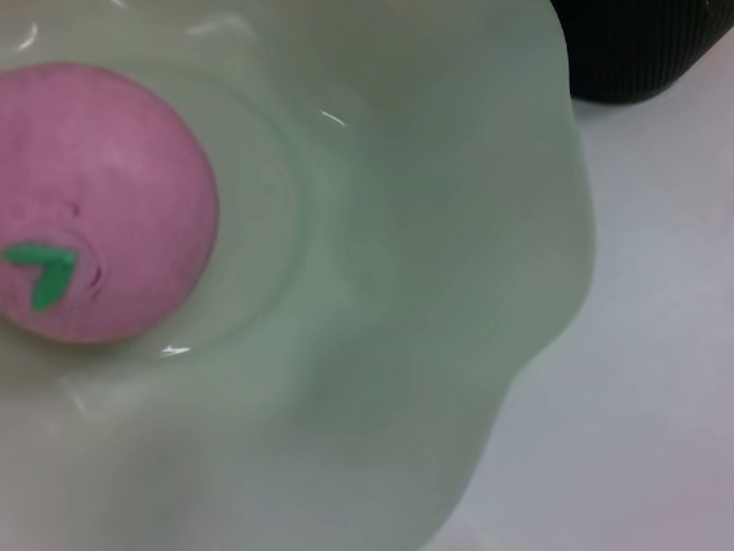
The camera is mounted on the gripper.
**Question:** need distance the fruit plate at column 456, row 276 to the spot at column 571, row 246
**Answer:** 0.031m

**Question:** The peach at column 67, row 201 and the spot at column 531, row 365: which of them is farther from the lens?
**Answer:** the spot at column 531, row 365

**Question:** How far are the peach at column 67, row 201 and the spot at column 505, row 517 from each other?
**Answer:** 0.141m

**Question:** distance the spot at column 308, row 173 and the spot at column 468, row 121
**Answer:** 0.052m

